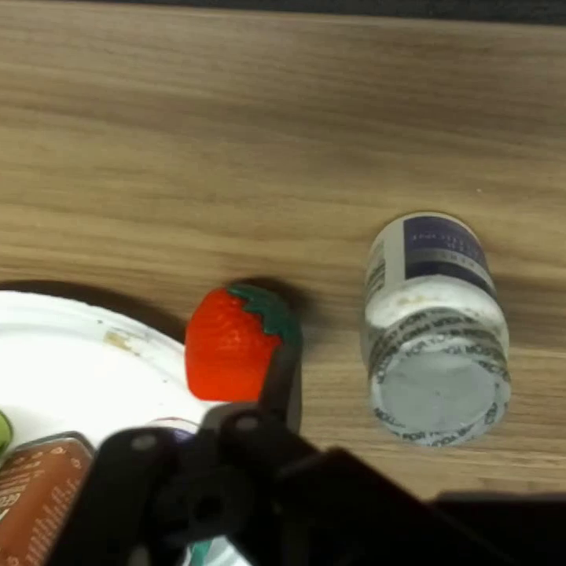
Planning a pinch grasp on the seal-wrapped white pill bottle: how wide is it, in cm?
Approximately 4.4 centimeters.

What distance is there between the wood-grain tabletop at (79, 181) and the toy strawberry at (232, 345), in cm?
Approximately 9.1 centimeters.

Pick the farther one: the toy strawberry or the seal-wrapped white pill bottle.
The toy strawberry.

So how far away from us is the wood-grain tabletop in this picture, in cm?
Approximately 22.8 centimeters.

